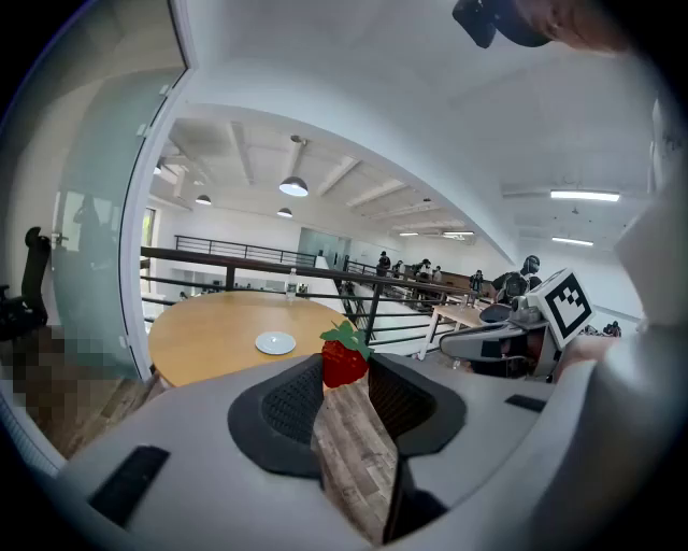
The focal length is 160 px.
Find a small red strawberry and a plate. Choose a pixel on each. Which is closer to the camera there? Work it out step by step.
Small red strawberry: at (345, 351), depth ≈ 10.7 cm
Plate: at (275, 343), depth ≈ 58.2 cm
Depths: 10.7 < 58.2
Closer to the camera: small red strawberry
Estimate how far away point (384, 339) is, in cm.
197.2
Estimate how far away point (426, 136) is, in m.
1.559
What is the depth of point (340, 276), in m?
1.448
